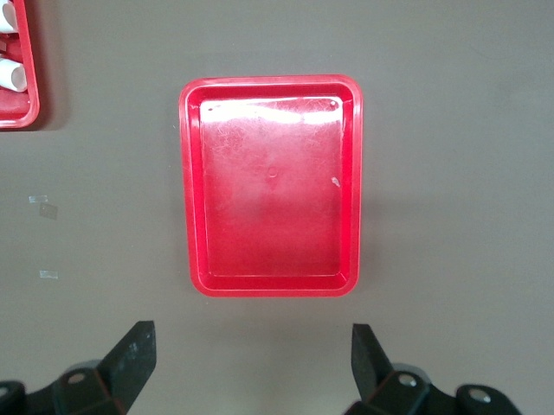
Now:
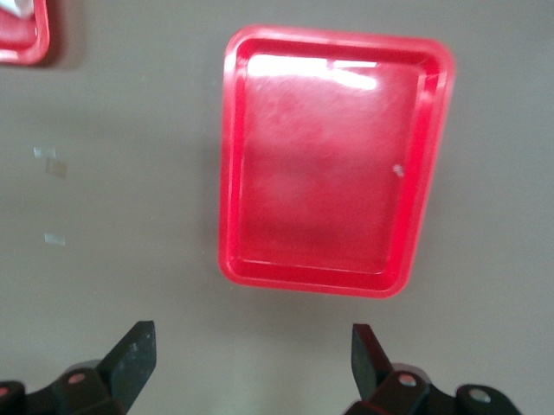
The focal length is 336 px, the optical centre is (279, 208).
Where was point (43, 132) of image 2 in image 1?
[36, 182]
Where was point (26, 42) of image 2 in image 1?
[21, 111]
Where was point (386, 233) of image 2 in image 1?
[335, 238]
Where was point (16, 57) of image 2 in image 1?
[14, 123]
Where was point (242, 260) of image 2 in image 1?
[213, 275]
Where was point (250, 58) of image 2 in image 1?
[200, 104]
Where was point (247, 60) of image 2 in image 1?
[197, 106]
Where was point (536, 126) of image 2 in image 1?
[443, 133]
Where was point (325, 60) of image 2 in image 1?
[260, 100]
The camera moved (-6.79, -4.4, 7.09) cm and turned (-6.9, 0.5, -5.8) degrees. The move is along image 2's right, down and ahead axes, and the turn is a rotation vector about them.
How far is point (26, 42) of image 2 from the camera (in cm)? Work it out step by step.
In image 1: (21, 111)
Lens distortion: small
Without the rotation = (21, 111) rotated by (6.9, -0.5, 5.8) degrees = (17, 37)
Shift in x = 17 - 26 = -9 px, too small to triangulate
Estimated depth ≈ 40.7 cm
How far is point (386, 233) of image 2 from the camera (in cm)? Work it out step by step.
In image 1: (335, 238)
Lens distortion: small
Without the rotation = (335, 238) rotated by (6.9, -0.5, 5.8) degrees = (330, 203)
Shift in x = 330 - 386 = -56 px
Pixels from centre = 330 - 279 = 51 px
Depth = (focal length × move right - pixels from centre × move ahead) / shift = (336 × (-6.79) - 51 × 7.09) / (-56) = (-2281.44 - 361.59) / (-56) = -2643.03 / (-56) = 47.2 cm
